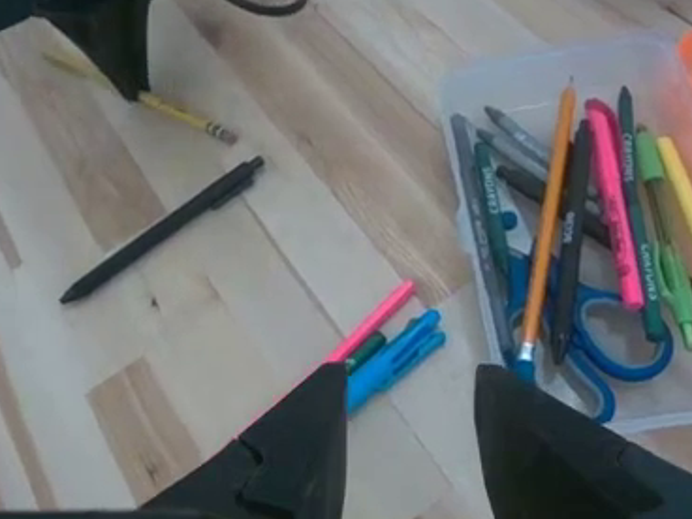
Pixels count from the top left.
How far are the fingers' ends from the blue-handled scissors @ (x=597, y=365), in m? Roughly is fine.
~0.21 metres
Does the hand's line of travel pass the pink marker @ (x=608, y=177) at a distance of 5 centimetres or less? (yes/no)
no
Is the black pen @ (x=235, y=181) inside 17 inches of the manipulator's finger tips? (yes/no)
yes
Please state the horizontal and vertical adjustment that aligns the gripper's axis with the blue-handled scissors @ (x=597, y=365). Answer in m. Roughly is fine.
0.10 metres to the right, 0.08 metres down
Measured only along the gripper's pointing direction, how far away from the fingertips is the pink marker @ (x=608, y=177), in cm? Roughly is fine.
~23 centimetres
